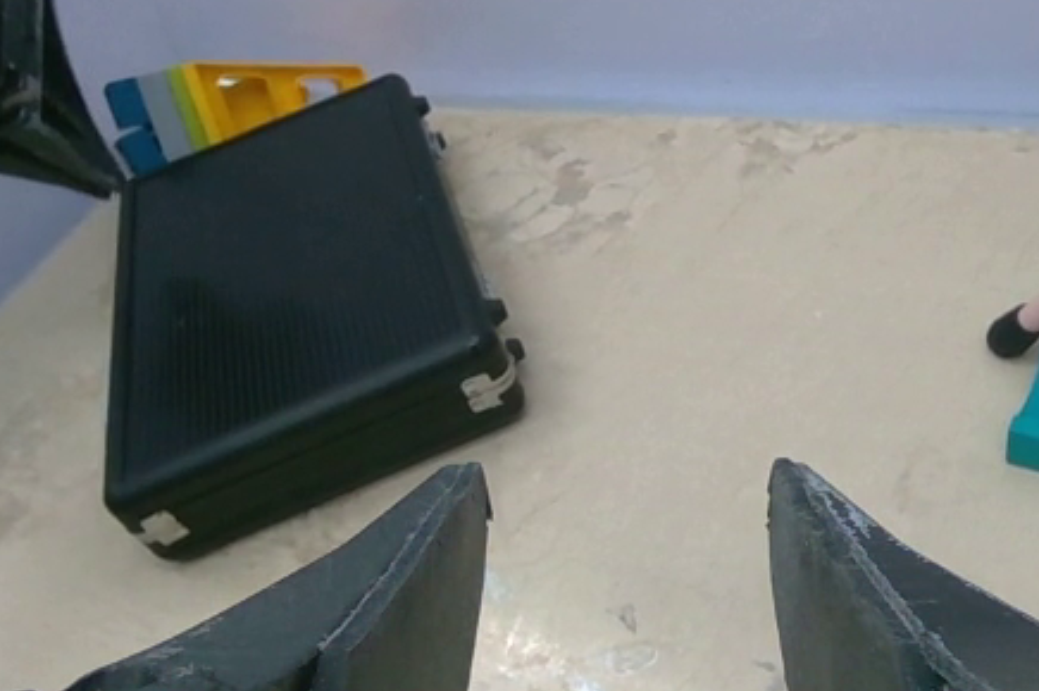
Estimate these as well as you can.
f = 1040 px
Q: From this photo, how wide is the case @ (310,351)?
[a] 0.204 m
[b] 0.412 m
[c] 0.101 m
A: a
